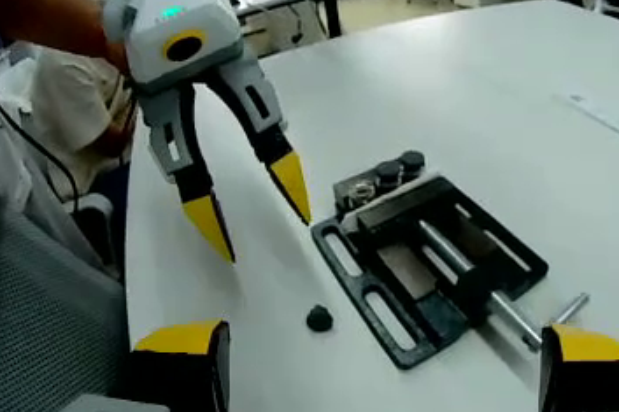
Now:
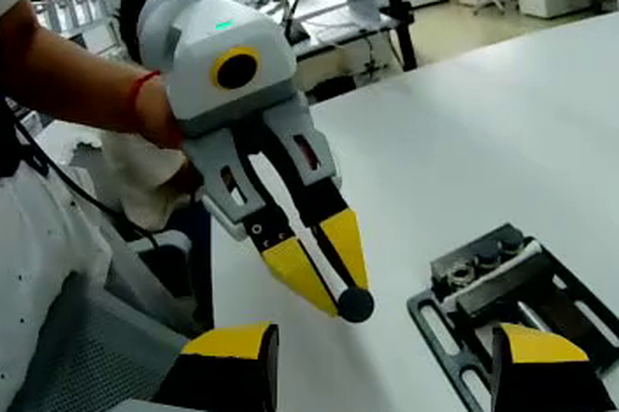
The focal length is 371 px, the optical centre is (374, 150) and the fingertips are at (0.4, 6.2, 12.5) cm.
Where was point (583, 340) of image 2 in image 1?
[488, 259]
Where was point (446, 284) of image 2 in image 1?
[347, 204]
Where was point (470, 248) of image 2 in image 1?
[374, 170]
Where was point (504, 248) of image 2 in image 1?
[406, 169]
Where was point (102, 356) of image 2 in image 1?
[16, 277]
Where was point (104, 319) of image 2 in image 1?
[19, 242]
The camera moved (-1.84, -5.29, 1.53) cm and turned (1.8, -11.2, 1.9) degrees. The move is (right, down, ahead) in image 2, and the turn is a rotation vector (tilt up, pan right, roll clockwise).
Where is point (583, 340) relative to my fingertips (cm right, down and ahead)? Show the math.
In image 1: (488, 259)
Lens distortion: too large to triangulate
Depth ≈ 21.1 cm
Right of the camera ≈ 15.0 cm
Down from the camera ≈ 13.7 cm
Offset = (right, down, depth) - fingertips = (15.0, 13.7, 21.1) - (0.4, 6.2, 12.5) = (14.6, 7.5, 8.6) cm
If I closed now, would that point be between the fingertips? no
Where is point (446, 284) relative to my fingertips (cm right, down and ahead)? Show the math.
In image 1: (347, 204)
Lens distortion: too large to triangulate
Depth ≈ 27.6 cm
Right of the camera ≈ 5.7 cm
Down from the camera ≈ 10.6 cm
Offset = (right, down, depth) - fingertips = (5.7, 10.6, 27.6) - (0.4, 6.2, 12.5) = (5.3, 4.4, 15.1) cm
If I closed now, would that point be between the fingertips? no
